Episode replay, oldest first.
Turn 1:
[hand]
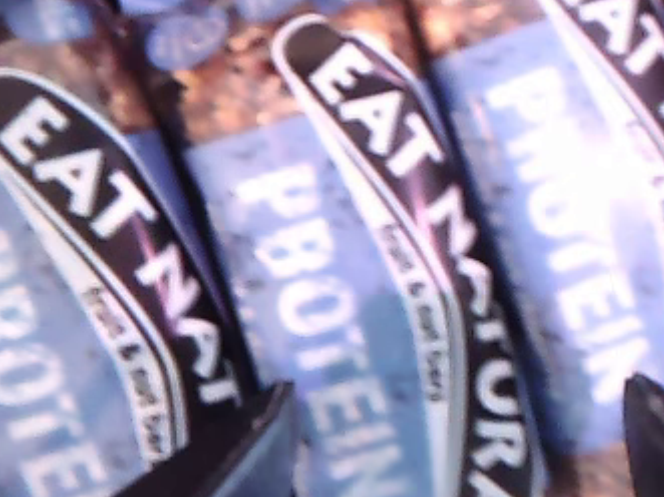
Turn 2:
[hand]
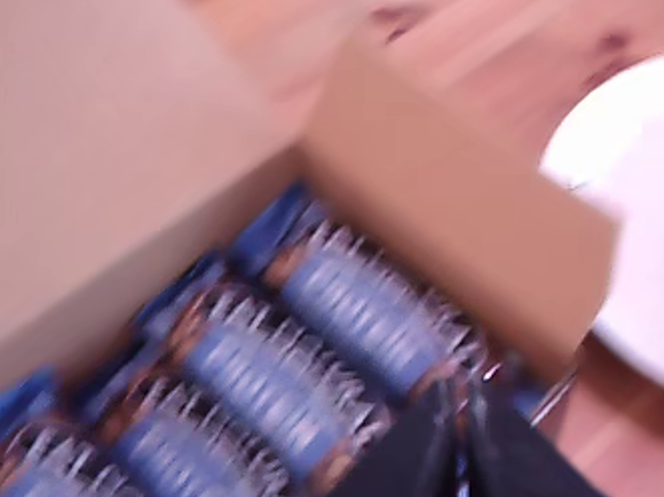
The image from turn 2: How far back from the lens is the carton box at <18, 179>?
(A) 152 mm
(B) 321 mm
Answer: B
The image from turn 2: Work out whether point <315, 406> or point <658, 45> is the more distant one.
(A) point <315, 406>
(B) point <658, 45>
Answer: B
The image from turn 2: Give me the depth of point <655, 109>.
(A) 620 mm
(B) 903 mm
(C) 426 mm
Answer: C
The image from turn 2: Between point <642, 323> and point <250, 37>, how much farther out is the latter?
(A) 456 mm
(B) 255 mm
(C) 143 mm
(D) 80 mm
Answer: C
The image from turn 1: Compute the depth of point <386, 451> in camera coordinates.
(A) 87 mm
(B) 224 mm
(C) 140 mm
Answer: C
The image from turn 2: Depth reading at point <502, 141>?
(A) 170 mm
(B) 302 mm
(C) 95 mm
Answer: B
